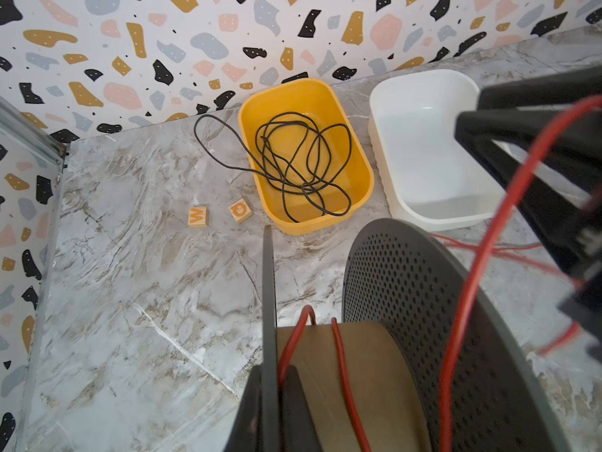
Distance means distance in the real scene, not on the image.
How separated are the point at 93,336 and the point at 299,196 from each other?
0.383 m

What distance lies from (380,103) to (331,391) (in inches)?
17.98

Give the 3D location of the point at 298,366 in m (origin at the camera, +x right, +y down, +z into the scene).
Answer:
(-0.002, 0.052, 0.098)

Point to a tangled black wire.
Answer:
(296,156)

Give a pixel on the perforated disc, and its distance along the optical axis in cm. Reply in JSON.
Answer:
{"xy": [409, 298], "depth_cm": 11.0}

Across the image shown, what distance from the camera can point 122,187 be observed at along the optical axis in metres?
0.449

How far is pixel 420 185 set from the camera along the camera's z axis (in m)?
0.437

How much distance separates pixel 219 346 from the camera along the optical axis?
348 mm

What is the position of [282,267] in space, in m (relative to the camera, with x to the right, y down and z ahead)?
(-0.031, 0.061, 0.390)

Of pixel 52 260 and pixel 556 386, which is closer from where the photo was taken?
pixel 556 386

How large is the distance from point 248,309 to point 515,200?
0.334m

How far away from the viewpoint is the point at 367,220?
0.418 metres

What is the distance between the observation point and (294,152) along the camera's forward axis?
1.518 ft

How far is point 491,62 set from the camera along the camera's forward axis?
53.5cm

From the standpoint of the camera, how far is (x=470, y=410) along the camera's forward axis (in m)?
0.079

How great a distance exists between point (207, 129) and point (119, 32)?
179 mm

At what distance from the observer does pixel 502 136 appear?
0.117 meters

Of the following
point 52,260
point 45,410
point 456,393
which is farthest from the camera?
point 52,260

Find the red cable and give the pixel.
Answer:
(345, 376)

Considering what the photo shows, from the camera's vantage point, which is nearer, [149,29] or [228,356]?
[228,356]

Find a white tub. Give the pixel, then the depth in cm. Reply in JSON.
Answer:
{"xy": [425, 156], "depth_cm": 45.5}

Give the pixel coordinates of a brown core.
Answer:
[378, 376]

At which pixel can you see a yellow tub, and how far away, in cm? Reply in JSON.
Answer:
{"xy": [311, 229], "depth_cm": 38.2}
